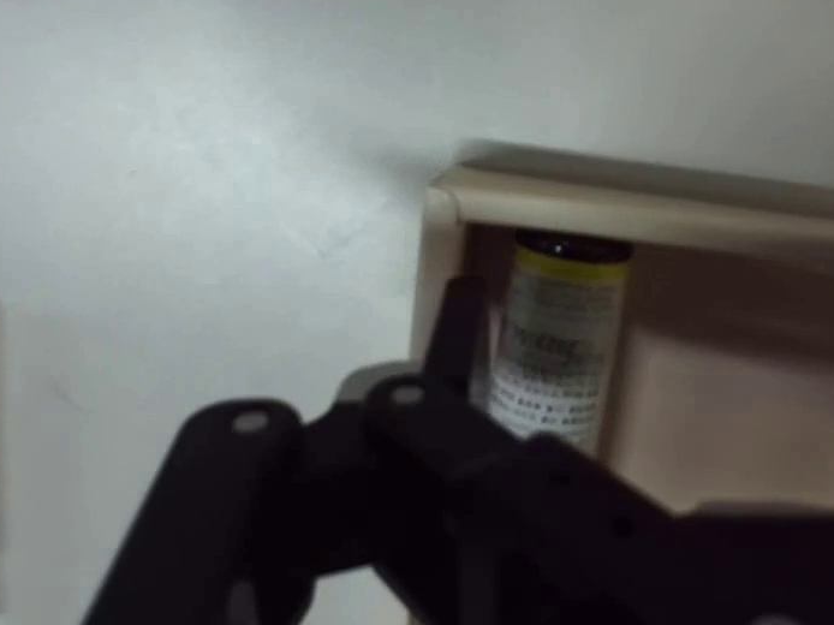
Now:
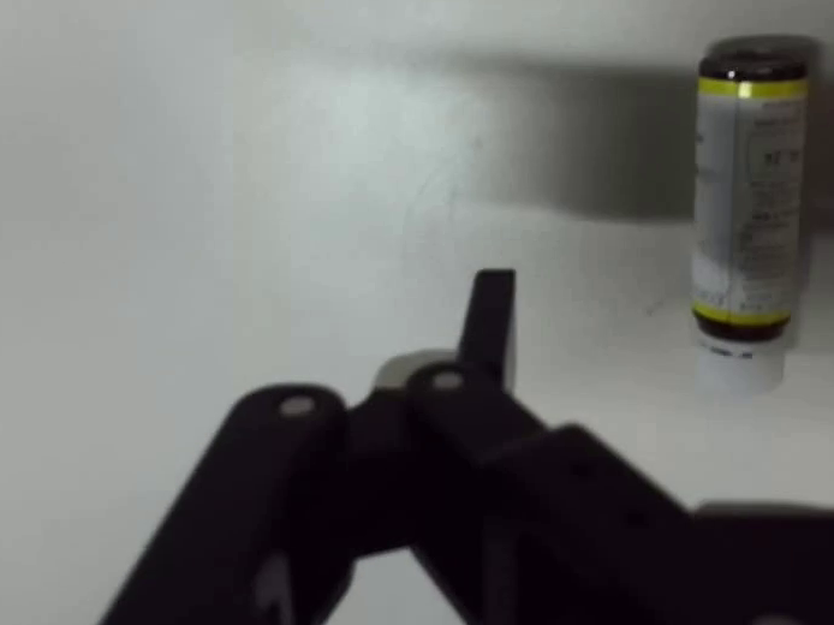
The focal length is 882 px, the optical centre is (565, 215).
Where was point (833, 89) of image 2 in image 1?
out of view
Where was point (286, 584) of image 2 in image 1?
on the gripper
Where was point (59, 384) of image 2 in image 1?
out of view
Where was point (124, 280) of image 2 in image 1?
out of view
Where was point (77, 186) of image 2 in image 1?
out of view
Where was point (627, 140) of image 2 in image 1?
out of view
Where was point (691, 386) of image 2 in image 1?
out of view
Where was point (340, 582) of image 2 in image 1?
on the gripper
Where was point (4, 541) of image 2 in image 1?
out of view
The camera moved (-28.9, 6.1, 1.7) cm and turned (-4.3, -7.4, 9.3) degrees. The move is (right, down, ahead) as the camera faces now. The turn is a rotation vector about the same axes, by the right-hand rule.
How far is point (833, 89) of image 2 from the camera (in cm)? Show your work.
In image 1: out of view, so can't triangulate
Depth by eye ≈ 20.6 cm
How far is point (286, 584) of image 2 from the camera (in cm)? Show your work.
In image 1: it moves with the camera, so can't triangulate
Depth by eye ≈ 8.9 cm
